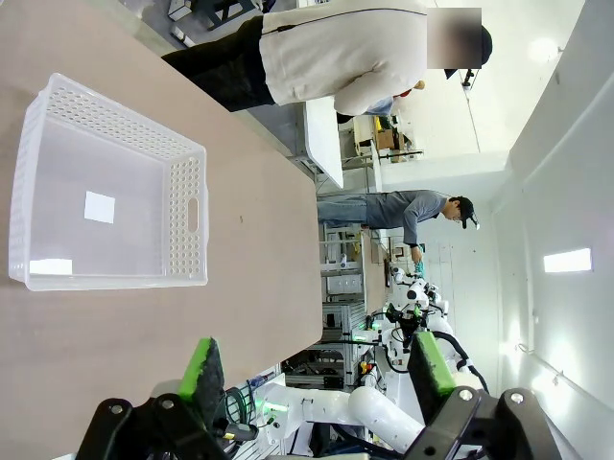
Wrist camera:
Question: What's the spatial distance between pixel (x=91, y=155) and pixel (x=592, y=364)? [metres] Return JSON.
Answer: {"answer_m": 3.51}

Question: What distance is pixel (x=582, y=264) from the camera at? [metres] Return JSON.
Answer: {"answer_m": 2.47}

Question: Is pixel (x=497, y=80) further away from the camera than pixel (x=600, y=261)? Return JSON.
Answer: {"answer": true}

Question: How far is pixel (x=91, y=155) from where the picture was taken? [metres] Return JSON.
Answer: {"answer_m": 0.38}

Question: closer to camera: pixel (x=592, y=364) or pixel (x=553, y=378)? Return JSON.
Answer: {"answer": "pixel (x=592, y=364)"}

